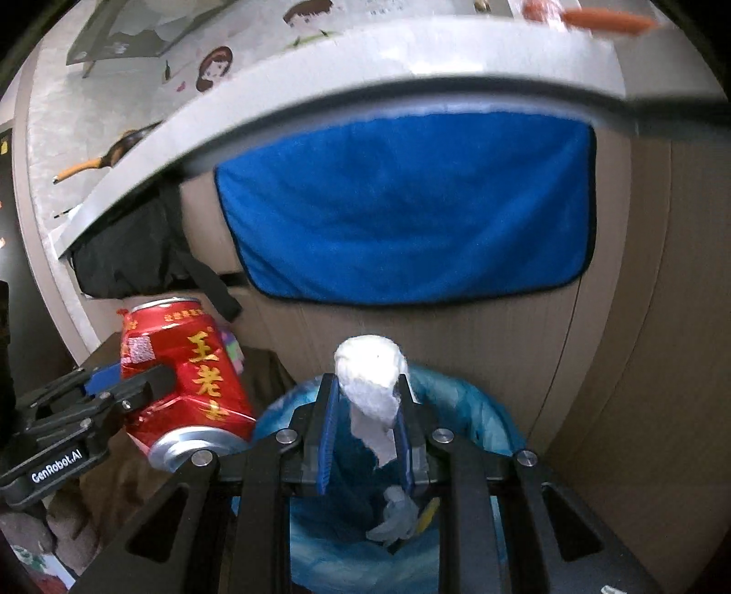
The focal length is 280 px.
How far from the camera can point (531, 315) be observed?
0.241m

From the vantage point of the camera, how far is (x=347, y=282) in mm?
261

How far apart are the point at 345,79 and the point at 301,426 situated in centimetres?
22.2

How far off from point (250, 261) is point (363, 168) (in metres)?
0.158

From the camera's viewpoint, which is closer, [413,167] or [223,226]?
[413,167]

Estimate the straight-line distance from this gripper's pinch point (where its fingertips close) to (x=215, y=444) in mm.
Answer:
94

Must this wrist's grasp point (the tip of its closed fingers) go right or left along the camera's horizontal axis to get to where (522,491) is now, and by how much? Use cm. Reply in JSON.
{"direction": "right", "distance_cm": 3.8}

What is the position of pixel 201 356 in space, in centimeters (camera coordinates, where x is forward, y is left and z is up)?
(14.4, 9.5, -2.7)

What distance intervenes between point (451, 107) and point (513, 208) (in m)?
0.094

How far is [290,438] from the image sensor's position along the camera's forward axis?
7.6 centimetres

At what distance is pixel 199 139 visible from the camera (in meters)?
0.208

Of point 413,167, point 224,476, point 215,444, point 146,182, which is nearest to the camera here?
point 224,476

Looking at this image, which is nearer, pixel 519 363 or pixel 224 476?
pixel 224 476

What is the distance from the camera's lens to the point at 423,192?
0.202 m

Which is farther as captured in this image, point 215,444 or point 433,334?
point 433,334

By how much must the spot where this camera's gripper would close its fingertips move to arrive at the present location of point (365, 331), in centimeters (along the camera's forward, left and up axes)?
(17.5, -0.1, 1.3)

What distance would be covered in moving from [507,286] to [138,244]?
508 millimetres

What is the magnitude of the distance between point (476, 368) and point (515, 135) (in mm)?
238

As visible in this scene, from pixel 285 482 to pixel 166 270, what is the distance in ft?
1.376

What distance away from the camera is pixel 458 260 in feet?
0.734

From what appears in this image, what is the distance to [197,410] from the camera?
0.136 meters

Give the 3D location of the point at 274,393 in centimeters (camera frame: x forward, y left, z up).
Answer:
(35.1, 11.9, -11.1)

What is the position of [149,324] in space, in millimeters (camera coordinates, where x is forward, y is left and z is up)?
(123, 120, -8)

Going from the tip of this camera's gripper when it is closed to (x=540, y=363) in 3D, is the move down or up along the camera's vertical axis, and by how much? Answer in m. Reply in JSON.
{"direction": "down", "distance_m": 0.024}

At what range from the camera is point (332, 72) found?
6.14 inches

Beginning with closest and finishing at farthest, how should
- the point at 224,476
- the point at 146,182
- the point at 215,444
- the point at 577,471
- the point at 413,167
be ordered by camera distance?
the point at 224,476, the point at 215,444, the point at 413,167, the point at 577,471, the point at 146,182

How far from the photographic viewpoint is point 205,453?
0.064 meters
